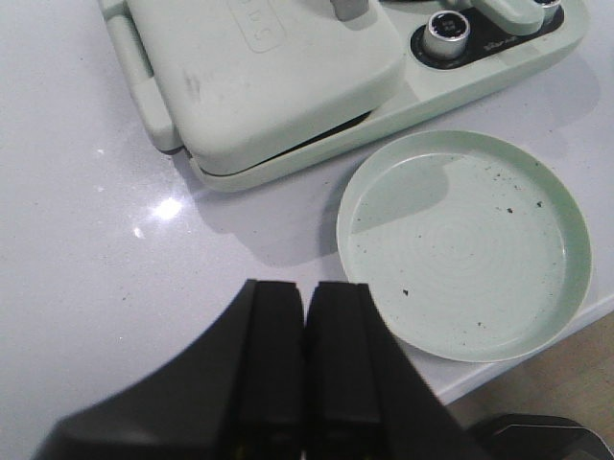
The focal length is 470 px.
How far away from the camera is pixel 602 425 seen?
3.426ft

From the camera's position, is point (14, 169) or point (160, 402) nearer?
point (160, 402)

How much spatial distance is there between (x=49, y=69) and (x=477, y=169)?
1.337ft

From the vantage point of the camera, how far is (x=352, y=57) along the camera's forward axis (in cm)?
31.2

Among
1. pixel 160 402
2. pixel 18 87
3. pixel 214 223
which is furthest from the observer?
pixel 18 87

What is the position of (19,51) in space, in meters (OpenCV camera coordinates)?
(-0.285, -0.156, 0.468)

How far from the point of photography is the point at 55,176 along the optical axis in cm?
40.4

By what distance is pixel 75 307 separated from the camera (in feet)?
1.162

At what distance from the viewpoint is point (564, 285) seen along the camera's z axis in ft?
1.142

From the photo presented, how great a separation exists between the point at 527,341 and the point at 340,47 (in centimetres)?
23.9

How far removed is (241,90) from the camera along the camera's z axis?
1.027 ft

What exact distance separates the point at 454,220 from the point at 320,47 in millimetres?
169

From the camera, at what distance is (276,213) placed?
1.261ft

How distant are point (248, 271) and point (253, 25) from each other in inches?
7.10

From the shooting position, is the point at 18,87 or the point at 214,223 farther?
the point at 18,87

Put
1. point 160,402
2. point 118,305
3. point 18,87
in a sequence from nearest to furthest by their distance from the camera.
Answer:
1. point 160,402
2. point 118,305
3. point 18,87

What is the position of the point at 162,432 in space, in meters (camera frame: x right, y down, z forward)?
(-0.019, 0.029, 0.061)

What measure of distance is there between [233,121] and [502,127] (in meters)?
0.244

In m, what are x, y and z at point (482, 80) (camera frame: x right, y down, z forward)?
(0.135, -0.100, 0.367)

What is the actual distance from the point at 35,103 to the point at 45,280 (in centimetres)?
17.8

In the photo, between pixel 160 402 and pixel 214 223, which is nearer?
pixel 160 402

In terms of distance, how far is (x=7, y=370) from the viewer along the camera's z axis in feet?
1.101

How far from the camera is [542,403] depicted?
42.35 inches
